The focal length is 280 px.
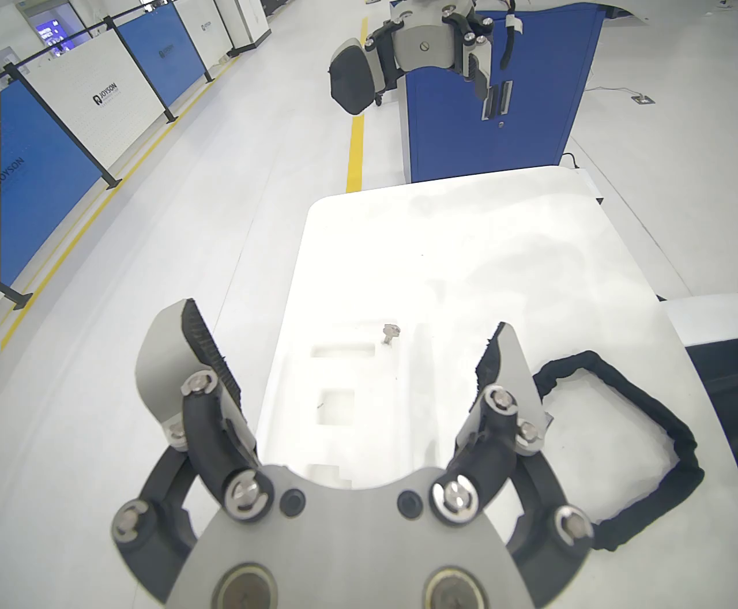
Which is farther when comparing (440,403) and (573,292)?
(573,292)

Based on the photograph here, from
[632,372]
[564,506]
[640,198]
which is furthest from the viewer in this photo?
[640,198]

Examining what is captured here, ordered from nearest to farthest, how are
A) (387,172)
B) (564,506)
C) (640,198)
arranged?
(564,506)
(640,198)
(387,172)

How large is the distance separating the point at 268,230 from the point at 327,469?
1.59 metres

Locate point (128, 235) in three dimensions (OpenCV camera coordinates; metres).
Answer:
(-1.729, -0.573, 2.046)

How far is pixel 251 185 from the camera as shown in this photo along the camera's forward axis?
6.661ft

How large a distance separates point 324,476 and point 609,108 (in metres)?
2.70

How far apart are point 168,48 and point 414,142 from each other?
440.0cm

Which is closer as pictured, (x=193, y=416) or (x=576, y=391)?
(x=193, y=416)

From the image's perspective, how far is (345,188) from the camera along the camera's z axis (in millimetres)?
1759

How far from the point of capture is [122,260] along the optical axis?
1878mm

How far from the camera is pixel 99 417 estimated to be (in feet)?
3.99

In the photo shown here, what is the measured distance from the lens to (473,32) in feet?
0.73

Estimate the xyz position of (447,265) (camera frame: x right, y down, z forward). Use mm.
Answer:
(172, -81, 501)

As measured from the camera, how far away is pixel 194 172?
2.39 metres

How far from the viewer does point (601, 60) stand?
205.3 cm

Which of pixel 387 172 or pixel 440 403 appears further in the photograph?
pixel 387 172

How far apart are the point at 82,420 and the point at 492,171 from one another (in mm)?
2203

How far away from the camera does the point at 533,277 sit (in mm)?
450

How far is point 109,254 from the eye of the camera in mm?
1965

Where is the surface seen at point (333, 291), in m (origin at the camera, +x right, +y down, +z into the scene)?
(-0.037, -0.035, 0.522)

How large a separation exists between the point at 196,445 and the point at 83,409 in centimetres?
180.7

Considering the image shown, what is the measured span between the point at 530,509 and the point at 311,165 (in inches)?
88.58
